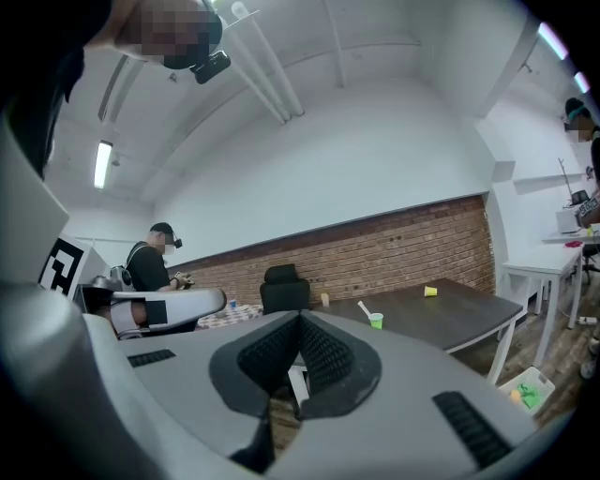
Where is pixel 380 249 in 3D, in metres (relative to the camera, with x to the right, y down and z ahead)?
(0.666, 0.079, 1.085)

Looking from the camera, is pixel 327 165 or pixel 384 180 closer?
pixel 384 180

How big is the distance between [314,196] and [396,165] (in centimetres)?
73.8

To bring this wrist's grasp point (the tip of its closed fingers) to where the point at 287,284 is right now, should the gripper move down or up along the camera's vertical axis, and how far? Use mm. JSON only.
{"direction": "down", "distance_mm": 340}

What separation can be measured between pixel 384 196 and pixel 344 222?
38.1 cm

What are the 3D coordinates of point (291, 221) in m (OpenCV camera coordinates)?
(-0.077, -0.162, 1.226)

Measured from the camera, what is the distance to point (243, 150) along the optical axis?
1.513 m

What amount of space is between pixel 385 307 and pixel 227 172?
211.1 cm

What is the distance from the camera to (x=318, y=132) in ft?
3.941

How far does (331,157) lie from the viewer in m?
1.142

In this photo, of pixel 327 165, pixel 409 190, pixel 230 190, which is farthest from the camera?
pixel 230 190

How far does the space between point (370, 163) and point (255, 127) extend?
4.885 feet

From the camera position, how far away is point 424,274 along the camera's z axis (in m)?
0.940

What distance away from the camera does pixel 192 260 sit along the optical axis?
1.704 meters

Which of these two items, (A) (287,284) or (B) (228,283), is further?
(B) (228,283)

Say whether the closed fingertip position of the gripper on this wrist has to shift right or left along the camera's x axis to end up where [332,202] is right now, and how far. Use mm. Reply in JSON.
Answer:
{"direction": "right", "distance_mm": 270}

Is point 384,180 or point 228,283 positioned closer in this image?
point 384,180

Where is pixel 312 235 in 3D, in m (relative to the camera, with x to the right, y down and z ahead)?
(0.116, -0.041, 1.288)

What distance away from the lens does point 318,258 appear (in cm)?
125.8

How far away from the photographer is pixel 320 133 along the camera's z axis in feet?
3.914

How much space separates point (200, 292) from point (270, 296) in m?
1.238

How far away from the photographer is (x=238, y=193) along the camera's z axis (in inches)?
57.79

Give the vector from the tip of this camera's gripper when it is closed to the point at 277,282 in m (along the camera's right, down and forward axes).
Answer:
(-0.192, 0.331, 1.141)

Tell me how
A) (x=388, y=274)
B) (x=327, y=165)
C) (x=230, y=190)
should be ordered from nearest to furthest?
(x=388, y=274) → (x=327, y=165) → (x=230, y=190)

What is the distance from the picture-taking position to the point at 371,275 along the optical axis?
1093 mm

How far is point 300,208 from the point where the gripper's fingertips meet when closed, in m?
1.148

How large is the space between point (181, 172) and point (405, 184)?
332.6 cm
